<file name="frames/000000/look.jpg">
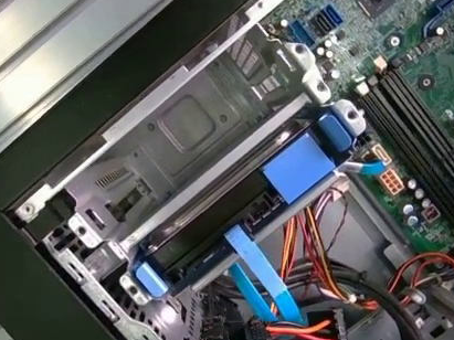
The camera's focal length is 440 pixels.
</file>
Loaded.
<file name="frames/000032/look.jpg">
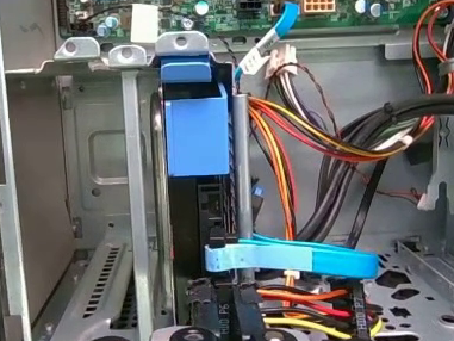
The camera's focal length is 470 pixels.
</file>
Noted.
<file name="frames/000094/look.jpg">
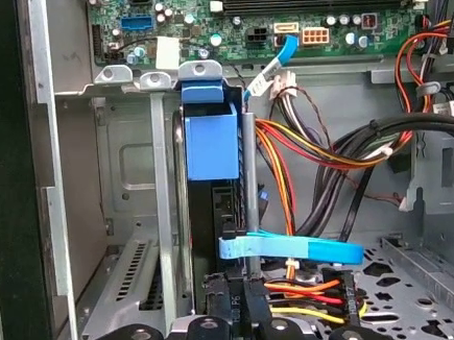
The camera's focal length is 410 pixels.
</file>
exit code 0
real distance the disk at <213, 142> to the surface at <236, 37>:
159 mm
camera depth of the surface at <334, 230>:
346 mm
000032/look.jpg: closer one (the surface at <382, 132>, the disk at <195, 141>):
the disk at <195, 141>
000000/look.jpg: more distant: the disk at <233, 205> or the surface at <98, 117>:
the disk at <233, 205>
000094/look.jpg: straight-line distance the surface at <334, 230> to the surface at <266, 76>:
151 mm
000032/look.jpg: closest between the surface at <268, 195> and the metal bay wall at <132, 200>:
the metal bay wall at <132, 200>
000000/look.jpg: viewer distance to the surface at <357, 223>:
368 mm
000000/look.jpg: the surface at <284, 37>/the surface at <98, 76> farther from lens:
the surface at <284, 37>
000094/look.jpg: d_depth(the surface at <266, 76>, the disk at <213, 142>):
90 mm
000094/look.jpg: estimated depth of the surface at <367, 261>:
326 mm
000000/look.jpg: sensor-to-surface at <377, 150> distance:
344 mm
